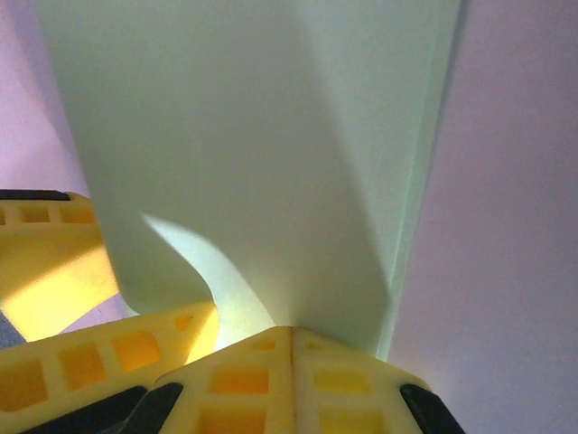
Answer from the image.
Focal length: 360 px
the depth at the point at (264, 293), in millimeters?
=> Looks like 96 millimeters.
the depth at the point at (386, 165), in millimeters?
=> Looks like 61 millimeters.
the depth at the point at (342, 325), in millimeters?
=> Looks like 81 millimeters.
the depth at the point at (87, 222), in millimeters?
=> Looks like 126 millimeters.
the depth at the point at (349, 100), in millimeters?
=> Looks like 61 millimeters.
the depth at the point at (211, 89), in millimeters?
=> Looks like 77 millimeters.
